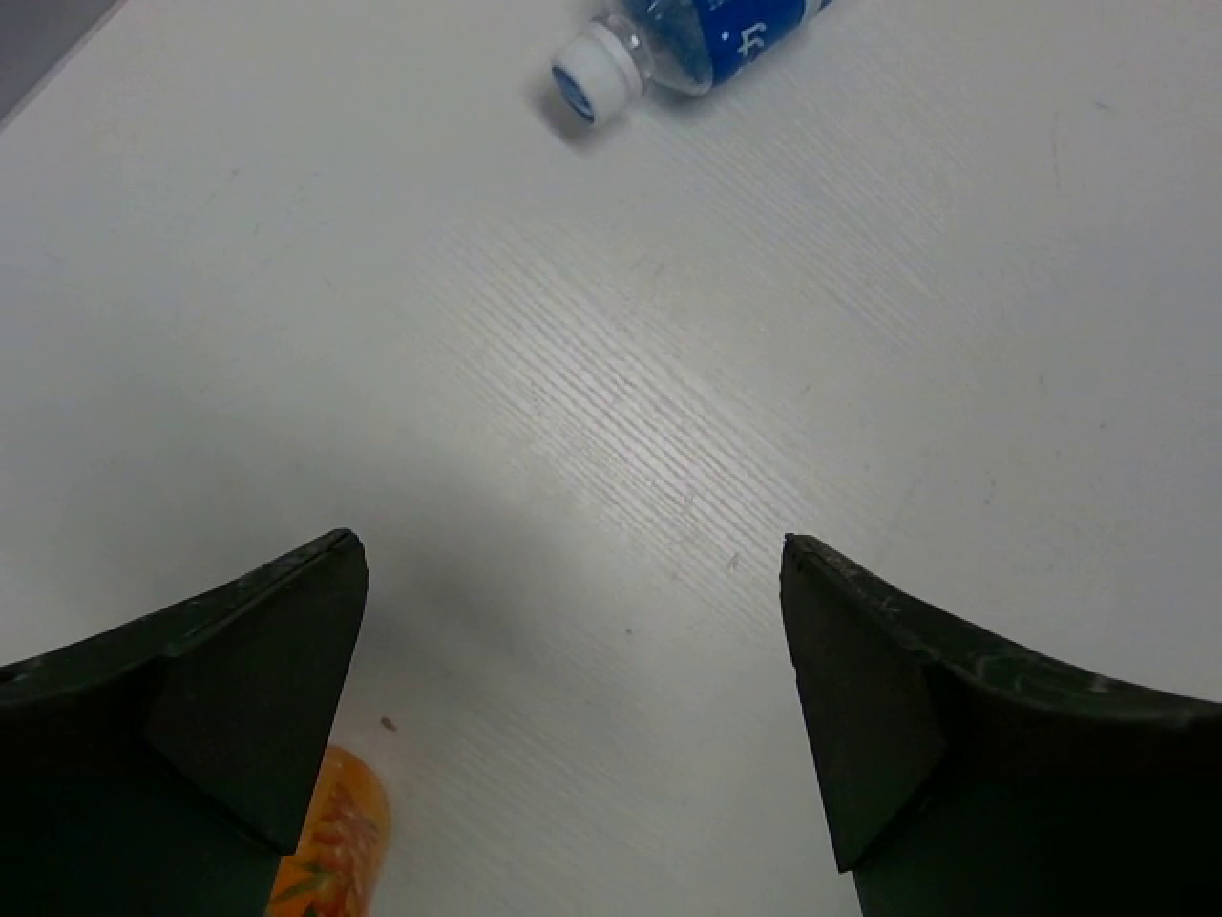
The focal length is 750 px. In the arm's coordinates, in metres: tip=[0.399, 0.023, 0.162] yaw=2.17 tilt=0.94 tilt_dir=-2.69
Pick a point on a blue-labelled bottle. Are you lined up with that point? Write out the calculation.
Blue-labelled bottle: at (684, 46)
Going straight down, the gripper lands at: (513, 523)
Offset right in the image ≈ 0.058 m
Offset up in the image ≈ 0.175 m
Image right, in the arm's axes = (cos(yaw), sin(yaw)) = (cos(2.17), sin(2.17)) = (-0.564, 0.826)
Image up, in the arm's axes = (-sin(yaw), cos(yaw)) = (-0.826, -0.564)
Move = offset right × image right + offset up × image up = 0.058 × (-0.564, 0.826) + 0.175 × (-0.826, -0.564) = (-0.177, -0.051) m
Target = tip + move = (0.399, 0.023) + (-0.177, -0.051) = (0.222, -0.028) m
Distance to move = √((-0.177)² + (-0.051)²) = 0.184 m
Lined up (within 0.02 m)? 0.184 ≥ 0.02, so no
